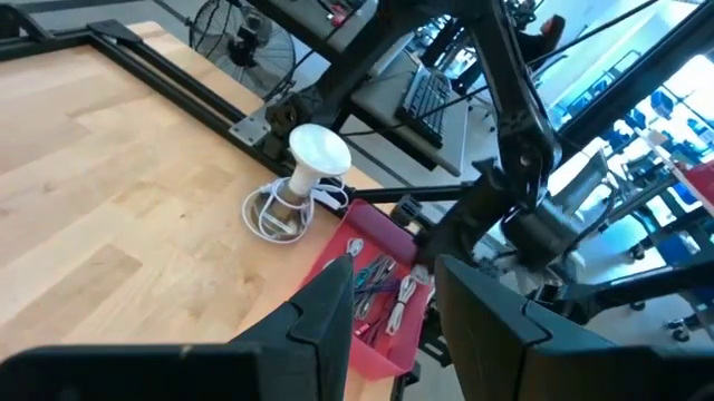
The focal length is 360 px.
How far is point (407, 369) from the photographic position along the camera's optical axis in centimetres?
47.4

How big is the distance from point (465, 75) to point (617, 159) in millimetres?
2123

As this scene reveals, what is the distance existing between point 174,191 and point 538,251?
1.654 feet

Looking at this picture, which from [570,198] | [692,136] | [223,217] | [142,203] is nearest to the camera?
[142,203]

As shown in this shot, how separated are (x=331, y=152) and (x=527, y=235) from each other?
27.9 cm

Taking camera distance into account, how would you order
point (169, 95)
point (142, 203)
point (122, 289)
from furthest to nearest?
1. point (169, 95)
2. point (142, 203)
3. point (122, 289)

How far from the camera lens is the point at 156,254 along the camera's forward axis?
45.9 centimetres

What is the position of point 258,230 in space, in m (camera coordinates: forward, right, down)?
(0.570, -0.161, 0.041)

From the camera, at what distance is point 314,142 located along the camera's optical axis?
51.0 centimetres

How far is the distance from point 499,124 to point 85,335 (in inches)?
19.80

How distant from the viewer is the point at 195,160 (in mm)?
593

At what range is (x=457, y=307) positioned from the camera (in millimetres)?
87

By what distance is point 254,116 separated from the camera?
712 millimetres

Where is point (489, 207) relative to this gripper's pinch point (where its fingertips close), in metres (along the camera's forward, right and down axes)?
(0.339, 0.151, -0.014)

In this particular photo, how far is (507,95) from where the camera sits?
0.41m

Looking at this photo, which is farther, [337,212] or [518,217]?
[337,212]

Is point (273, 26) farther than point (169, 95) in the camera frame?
Yes

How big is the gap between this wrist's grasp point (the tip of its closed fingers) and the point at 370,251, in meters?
0.57

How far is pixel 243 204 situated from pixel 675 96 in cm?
503.3

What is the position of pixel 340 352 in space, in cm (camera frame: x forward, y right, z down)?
(8.0, -0.4, 3.3)

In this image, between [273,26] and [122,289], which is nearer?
[122,289]

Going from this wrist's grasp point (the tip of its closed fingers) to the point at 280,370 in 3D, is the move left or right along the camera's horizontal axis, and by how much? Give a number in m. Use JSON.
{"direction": "left", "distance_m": 0.019}

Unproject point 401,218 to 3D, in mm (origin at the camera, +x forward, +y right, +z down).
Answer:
(517, 59, 21)

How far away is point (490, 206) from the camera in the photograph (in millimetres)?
448

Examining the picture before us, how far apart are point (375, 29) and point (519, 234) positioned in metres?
0.33

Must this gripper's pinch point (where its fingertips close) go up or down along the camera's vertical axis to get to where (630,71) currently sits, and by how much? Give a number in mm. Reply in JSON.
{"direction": "up", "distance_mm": 186}

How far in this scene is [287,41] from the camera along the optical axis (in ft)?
6.45
